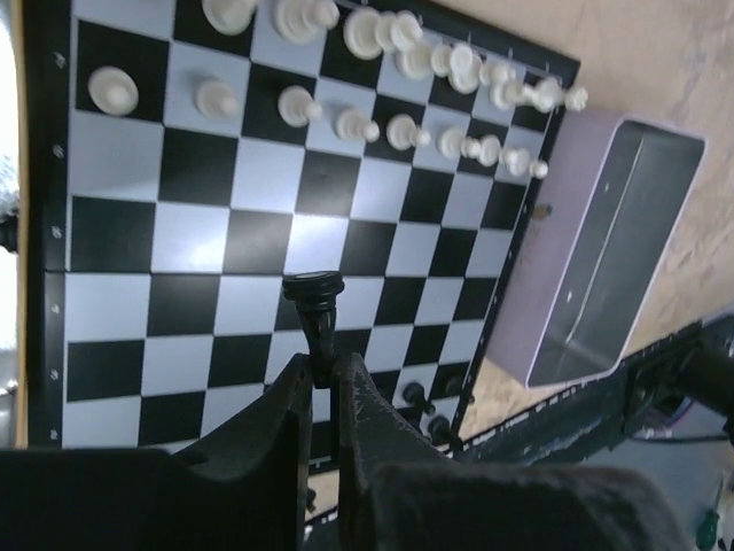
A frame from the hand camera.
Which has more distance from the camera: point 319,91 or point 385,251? point 385,251
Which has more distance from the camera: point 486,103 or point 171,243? point 486,103
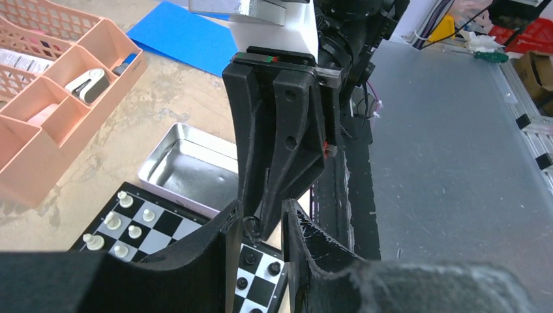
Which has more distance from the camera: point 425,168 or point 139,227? point 425,168
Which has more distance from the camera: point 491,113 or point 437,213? point 491,113
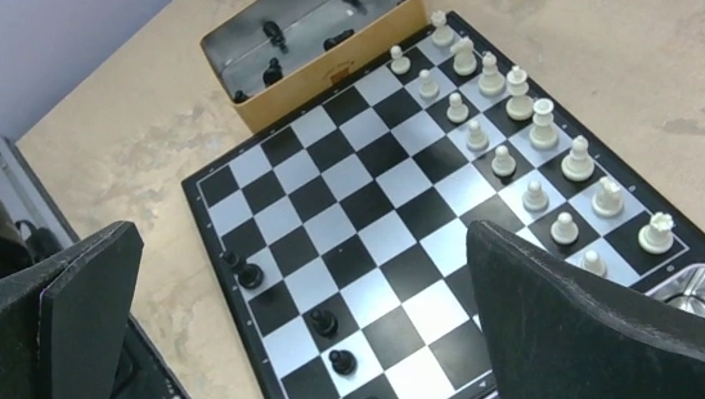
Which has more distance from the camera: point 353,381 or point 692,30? point 692,30
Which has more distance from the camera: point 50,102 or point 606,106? point 50,102
